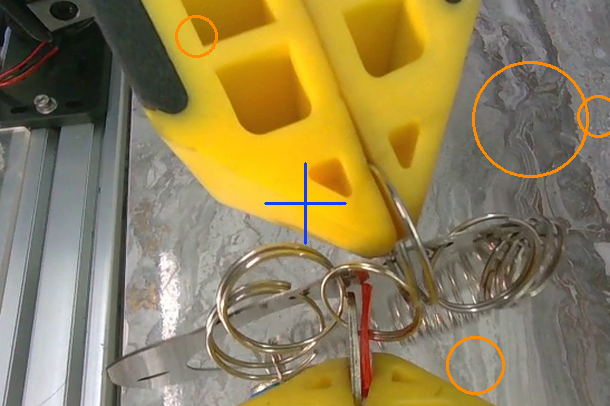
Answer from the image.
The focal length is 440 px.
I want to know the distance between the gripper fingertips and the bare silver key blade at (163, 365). 17.4 centimetres
